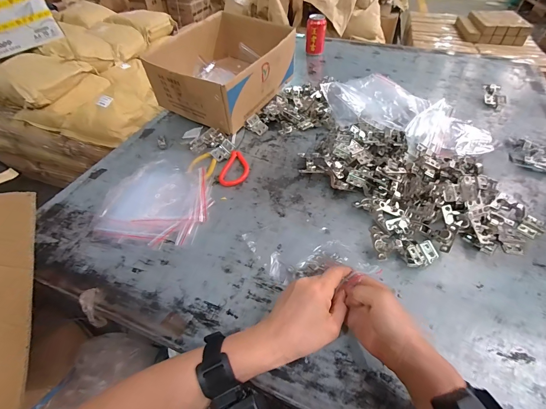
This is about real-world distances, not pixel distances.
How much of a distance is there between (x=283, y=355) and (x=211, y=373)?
0.08 metres

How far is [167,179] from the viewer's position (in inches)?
23.51

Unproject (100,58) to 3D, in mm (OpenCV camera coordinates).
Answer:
(-882, -745, 1434)

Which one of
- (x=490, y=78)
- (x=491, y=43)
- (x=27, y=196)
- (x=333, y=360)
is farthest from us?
(x=491, y=43)

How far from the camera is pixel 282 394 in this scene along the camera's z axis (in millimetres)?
334

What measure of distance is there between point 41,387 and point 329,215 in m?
0.75

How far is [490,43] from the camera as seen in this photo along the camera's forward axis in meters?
2.06

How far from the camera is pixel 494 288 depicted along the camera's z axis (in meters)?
0.41

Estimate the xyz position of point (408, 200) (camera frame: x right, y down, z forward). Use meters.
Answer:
(0.250, -0.007, 0.517)

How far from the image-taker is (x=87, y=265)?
464 mm

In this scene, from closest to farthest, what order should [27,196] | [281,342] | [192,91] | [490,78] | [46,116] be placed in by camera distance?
[281,342] < [27,196] < [192,91] < [490,78] < [46,116]

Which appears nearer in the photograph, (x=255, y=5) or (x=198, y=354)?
(x=198, y=354)

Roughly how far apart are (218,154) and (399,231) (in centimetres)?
41.1

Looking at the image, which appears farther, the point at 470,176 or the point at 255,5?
the point at 255,5

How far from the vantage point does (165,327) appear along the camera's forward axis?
0.39 meters

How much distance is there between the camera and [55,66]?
4.071 feet

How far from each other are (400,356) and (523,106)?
81.9 centimetres

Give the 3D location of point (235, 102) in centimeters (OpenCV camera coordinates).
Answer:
(-8.7, -23.4, 64.4)

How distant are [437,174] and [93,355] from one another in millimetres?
780

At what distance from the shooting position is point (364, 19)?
1990mm

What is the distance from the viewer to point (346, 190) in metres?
0.56

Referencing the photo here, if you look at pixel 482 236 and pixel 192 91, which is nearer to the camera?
pixel 482 236

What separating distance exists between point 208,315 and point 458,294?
1.204 feet
